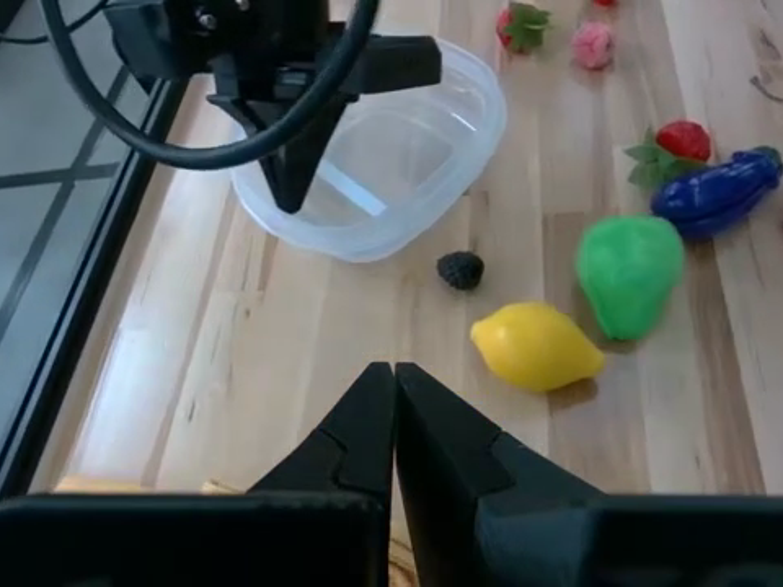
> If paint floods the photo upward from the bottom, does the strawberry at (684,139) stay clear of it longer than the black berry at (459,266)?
Yes.
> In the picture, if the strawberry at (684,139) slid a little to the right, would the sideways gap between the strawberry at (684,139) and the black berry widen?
Yes.
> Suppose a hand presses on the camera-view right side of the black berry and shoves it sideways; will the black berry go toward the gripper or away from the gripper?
Toward the gripper.
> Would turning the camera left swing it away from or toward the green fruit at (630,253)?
Away from.
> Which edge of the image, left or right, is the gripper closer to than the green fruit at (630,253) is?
Left.
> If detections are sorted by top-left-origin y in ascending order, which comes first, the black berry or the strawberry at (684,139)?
The strawberry.
